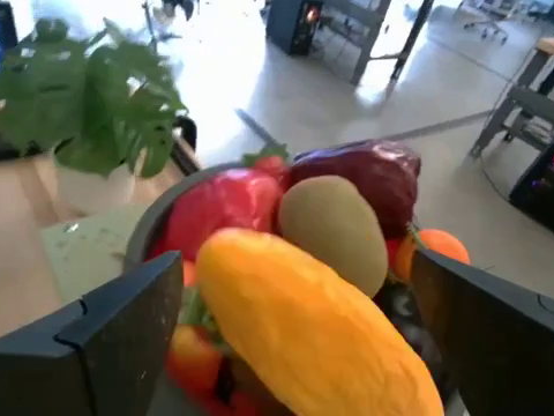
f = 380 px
Q: From this vantage point, how far off is the long yellow-orange fruit at (307, 329)? Measure in meters.
A: Estimated at 0.12 metres.
Q: The spot at (53, 232) vs the spot at (64, 45): is the first one farther from the camera?
A: No.
Q: Need depth of the spot at (448, 71) from the camera. Measure in meters.
A: It's about 4.18 metres away.
Q: Work out how far the spot at (95, 154) is from the camera's viewpoint. Measure in meters.
A: That's 0.34 metres.
